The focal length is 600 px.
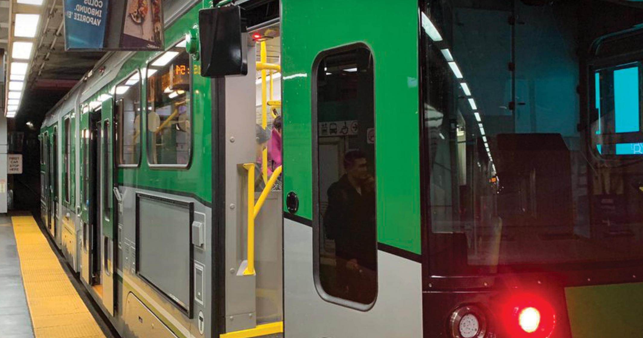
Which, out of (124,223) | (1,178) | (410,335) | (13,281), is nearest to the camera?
(410,335)

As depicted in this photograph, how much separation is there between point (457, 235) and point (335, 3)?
0.96 metres

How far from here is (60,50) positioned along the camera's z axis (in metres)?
10.9

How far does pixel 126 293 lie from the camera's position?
5.18 meters

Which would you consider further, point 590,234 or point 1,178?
point 1,178

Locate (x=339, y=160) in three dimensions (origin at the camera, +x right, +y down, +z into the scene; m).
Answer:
(0.07, -0.03, 2.22)

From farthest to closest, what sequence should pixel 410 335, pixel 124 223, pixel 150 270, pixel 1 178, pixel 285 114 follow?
pixel 1 178 → pixel 124 223 → pixel 150 270 → pixel 285 114 → pixel 410 335

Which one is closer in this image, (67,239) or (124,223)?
(124,223)

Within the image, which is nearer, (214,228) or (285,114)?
(285,114)

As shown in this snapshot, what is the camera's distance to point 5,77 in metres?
11.9

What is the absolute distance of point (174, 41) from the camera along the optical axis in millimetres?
3960

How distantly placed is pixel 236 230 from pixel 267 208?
46 centimetres

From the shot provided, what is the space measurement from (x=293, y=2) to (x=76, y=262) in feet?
24.0

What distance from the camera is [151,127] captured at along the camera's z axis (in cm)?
433

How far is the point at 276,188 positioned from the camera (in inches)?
140

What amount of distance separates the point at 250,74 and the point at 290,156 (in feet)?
3.16

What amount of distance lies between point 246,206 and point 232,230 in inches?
5.8

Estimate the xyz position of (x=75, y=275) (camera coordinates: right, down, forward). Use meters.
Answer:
(-3.85, 1.66, 9.28)

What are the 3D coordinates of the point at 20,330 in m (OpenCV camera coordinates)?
(-3.17, 1.69, 6.22)

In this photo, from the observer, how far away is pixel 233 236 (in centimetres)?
311

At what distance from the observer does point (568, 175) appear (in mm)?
2036

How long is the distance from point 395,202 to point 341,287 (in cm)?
44

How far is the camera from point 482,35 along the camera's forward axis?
1.98 metres
